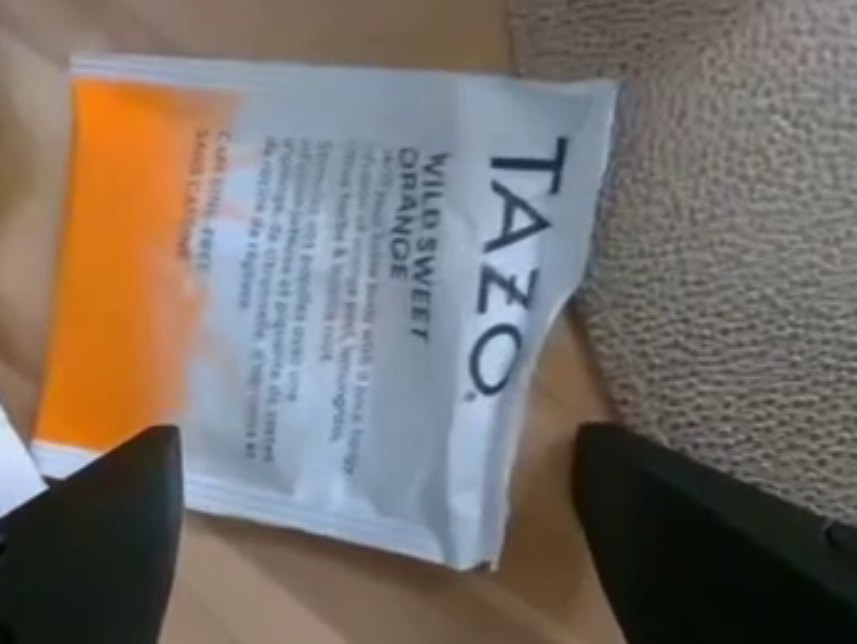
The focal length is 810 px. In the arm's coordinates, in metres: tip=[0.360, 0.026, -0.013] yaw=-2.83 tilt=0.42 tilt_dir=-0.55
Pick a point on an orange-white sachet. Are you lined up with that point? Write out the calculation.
Orange-white sachet: pixel (303, 298)
Spot straight below the gripper: (396, 457)
Offset right in the image: about -0.011 m
Offset up in the image: about 0.021 m
Image right, in the arm's axes = (cos(yaw), sin(yaw)) = (cos(-2.83), sin(-2.83)) = (-0.952, -0.307)
Image up, in the arm's axes = (-sin(yaw), cos(yaw)) = (0.307, -0.952)
Move = offset right * image right + offset up * image up = -0.011 * (-0.952, -0.307) + 0.021 * (0.307, -0.952) = (0.017, -0.017) m
Target = tip + move = (0.360, 0.026) + (0.017, -0.017) = (0.377, 0.009) m
Length of the move = sqrt(0.017^2 + (-0.017)^2) = 0.024 m
Lined up (within 0.02 m)? 0.024 >= 0.02, so no
